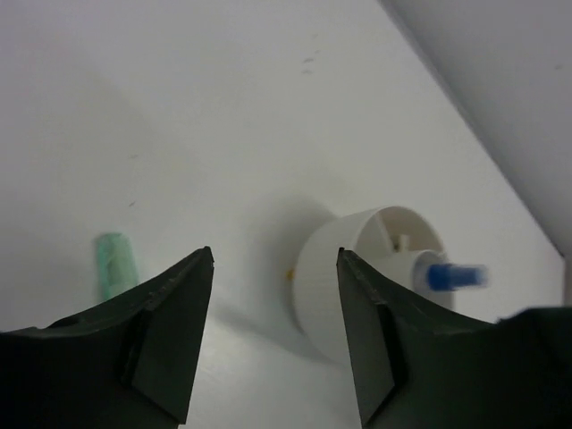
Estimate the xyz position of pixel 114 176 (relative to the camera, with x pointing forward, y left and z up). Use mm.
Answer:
(270, 135, 30)

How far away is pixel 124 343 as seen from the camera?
0.229 ft

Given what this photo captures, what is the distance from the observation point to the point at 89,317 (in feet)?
0.256

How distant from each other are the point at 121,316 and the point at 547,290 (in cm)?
88.6

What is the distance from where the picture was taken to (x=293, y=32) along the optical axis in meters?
0.419

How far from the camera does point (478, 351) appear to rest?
46 mm

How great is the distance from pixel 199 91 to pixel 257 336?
233 millimetres

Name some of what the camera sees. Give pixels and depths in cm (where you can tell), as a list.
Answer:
- mint green bar (115,262): 25.7 cm
- dish (335,286)

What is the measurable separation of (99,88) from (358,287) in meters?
0.271

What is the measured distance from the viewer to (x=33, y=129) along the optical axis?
0.243 metres

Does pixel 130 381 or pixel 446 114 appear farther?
pixel 446 114

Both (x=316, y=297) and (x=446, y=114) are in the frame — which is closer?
(x=316, y=297)

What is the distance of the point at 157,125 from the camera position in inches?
11.73

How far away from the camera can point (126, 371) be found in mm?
71

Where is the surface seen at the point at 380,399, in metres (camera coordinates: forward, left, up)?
(0.083, -0.022, -0.044)

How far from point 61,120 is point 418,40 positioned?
59.1 centimetres

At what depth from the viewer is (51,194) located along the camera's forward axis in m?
0.243

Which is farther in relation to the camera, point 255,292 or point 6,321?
point 255,292
